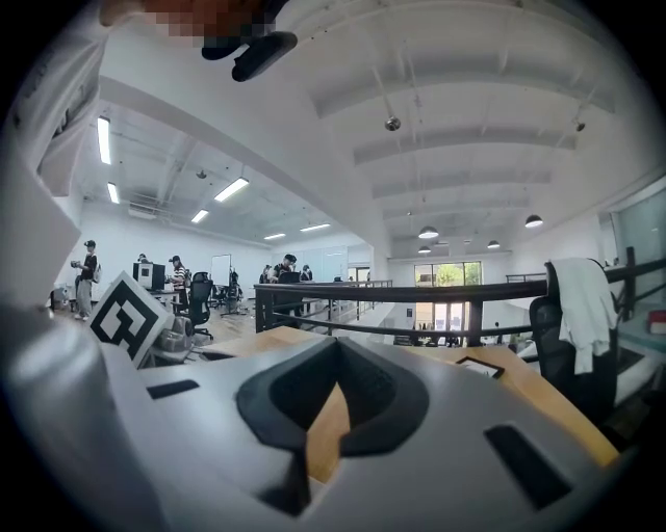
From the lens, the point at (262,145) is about 121 centimeters away.
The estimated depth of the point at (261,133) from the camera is 117 centimeters.
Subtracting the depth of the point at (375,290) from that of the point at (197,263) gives 333 centimeters.
